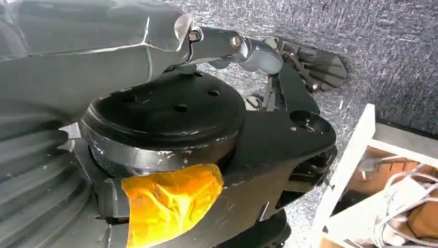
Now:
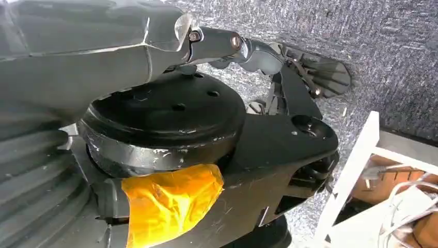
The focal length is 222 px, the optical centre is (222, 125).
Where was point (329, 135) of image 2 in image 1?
[327, 130]
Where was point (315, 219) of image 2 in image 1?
[313, 211]
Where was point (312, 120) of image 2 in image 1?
[310, 115]
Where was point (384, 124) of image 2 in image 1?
[379, 116]
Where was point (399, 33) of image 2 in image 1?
[395, 26]
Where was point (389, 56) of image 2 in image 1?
[385, 48]
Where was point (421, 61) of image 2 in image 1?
[416, 54]
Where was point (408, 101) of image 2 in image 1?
[403, 93]
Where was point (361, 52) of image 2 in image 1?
[357, 46]
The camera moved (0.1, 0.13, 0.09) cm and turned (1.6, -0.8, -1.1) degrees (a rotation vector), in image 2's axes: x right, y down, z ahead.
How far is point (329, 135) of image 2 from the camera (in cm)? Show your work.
Same point in image 1: (327, 130)
Lens distortion: small
Without the rotation = (327, 130) rotated by (-1.6, 0.8, 1.1) degrees = (331, 138)
Shift in y = 138 - 135 = 3 px, too small to triangulate
Estimated depth ≈ 11.1 cm
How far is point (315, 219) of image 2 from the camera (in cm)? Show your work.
Same point in image 1: (313, 211)
Lens distortion: small
Without the rotation = (313, 211) rotated by (-1.6, 0.8, 1.1) degrees = (316, 221)
Shift in y = 221 - 219 = 2 px, too small to triangulate
Estimated depth ≈ 29.3 cm
